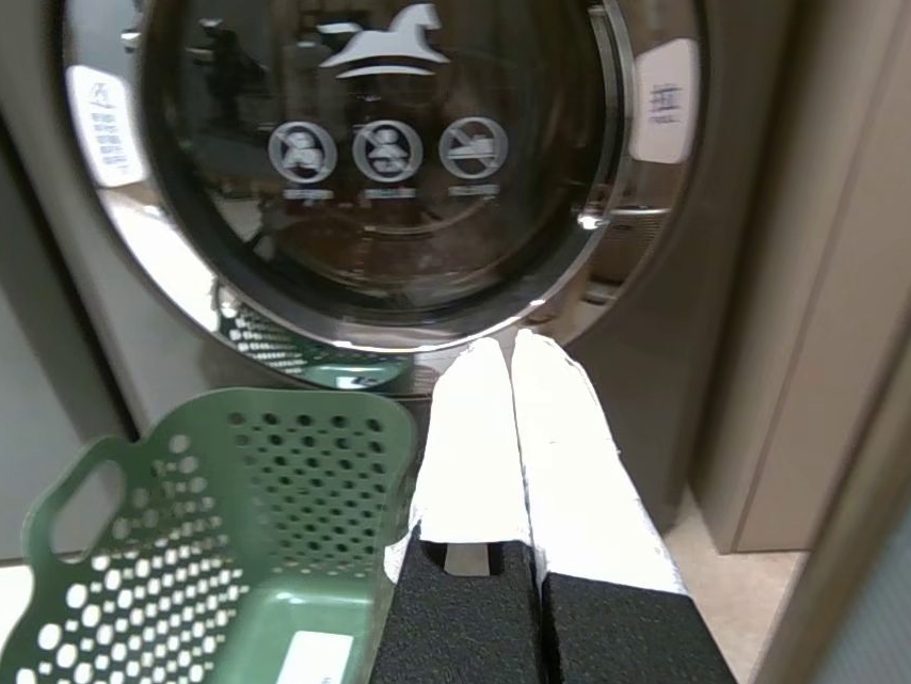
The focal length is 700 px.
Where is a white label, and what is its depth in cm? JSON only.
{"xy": [100, 94], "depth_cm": 56.9}
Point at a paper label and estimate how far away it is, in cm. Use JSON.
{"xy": [669, 65], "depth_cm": 55.9}
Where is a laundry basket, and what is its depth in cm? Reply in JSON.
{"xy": [195, 636], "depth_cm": 77.8}
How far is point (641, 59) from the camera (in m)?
0.56
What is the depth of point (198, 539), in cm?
79.0
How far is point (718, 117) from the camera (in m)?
0.59
